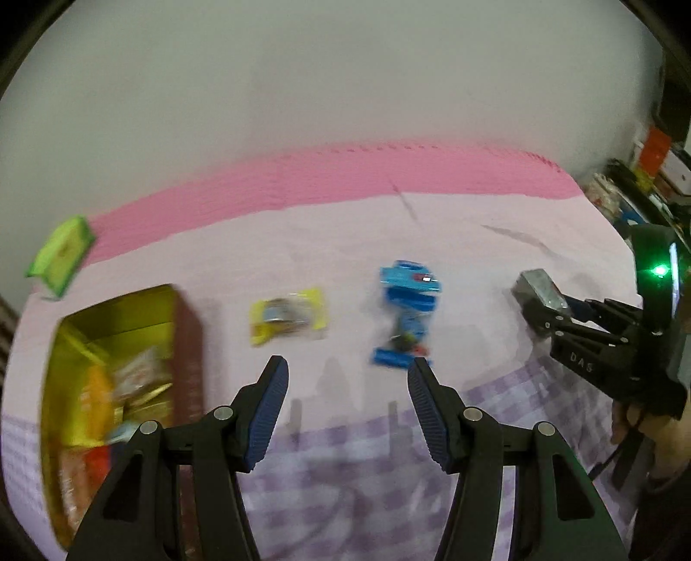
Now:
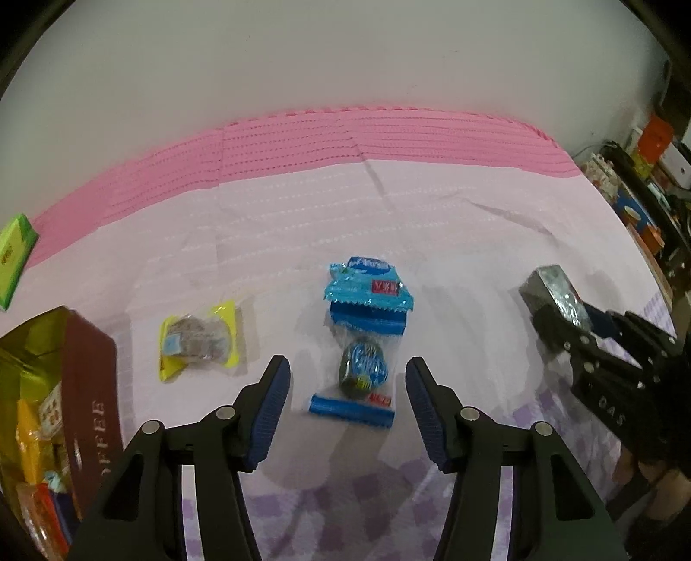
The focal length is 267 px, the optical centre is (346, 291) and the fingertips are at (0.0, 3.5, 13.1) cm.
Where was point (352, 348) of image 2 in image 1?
[402, 316]
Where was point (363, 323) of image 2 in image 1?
[408, 302]
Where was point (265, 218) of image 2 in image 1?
[326, 234]
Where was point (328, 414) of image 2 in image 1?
[384, 363]
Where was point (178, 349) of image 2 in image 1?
[277, 316]
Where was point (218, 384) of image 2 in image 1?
[301, 347]
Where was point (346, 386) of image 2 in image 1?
[398, 340]
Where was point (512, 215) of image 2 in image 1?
[515, 234]
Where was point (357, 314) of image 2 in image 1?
[403, 296]
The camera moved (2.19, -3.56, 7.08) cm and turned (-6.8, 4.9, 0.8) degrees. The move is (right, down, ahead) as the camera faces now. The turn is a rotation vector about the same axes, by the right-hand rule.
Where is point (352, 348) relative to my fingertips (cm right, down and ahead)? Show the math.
In image 1: (402, 316)
Lens distortion: small
Without the rotation = (402, 316) rotated by (6.8, -4.9, -0.8) degrees = (378, 283)
Shift in y = 283 - 348 = -65 px
Pixels from centre = 283 - 291 = -8 px
Depth = (focal length * move down - pixels from centre * move ahead) / shift = (267 * (-3.56) - (-8) * 7.08) / (-65) = (-950.52 - (-56.64)) / (-65) = -893.88 / (-65) = 13.8 cm
Right of the camera = (x - centre x) * depth / focal length = (352 - 346) * 13.8 / 267 = 0.3 cm
Down from the camera = (y - centre y) * depth / focal length = (348 - 291) * 13.8 / 267 = 2.9 cm
Offset = (right, down, depth) - fingertips = (0.3, 2.9, 13.8) - (0.0, 3.5, 13.1) = (0.3, -0.6, 0.7) cm
Would closing now pinch that exact spot? maybe
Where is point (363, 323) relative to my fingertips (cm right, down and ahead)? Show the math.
In image 1: (408, 302)
Lens distortion: small
Without the rotation = (408, 302) rotated by (6.8, -4.9, -0.8) degrees = (384, 270)
Shift in y = 270 - 323 = -53 px
Pixels from centre = 270 - 291 = -21 px
Depth = (focal length * move down - pixels from centre * move ahead) / shift = (267 * (-3.56) - (-21) * 7.08) / (-53) = (-950.52 - (-148.68)) / (-53) = -801.84 / (-53) = 15.1 cm
Right of the camera = (x - centre x) * depth / focal length = (363 - 346) * 15.1 / 267 = 1.0 cm
Down from the camera = (y - centre y) * depth / focal length = (323 - 291) * 15.1 / 267 = 1.8 cm
Offset = (right, down, depth) - fingertips = (1.0, 1.8, 15.1) - (0.0, 3.5, 13.1) = (1.0, -1.7, 2.0) cm
Would closing now pinch that exact spot? no
